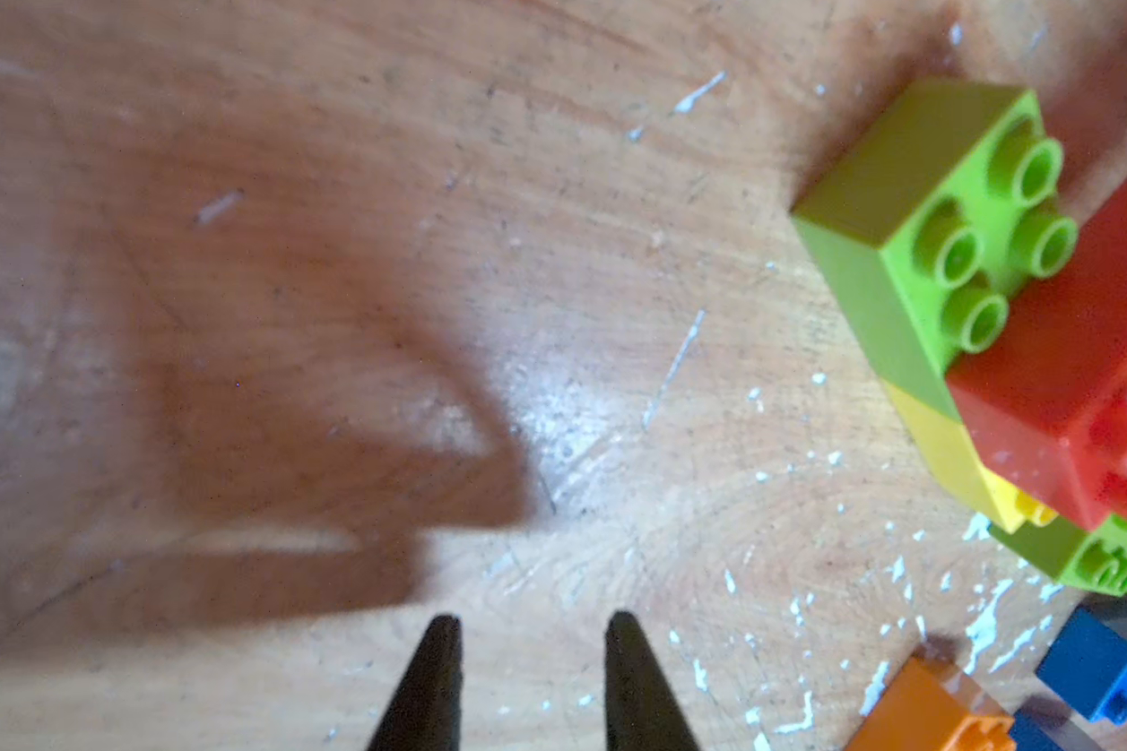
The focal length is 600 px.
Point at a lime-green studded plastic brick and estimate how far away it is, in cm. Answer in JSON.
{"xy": [931, 222], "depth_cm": 9.0}
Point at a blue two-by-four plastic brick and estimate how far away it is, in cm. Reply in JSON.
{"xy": [1123, 651], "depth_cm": 21.1}
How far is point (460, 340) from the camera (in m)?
0.089
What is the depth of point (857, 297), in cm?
10.7
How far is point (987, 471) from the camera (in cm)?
12.4
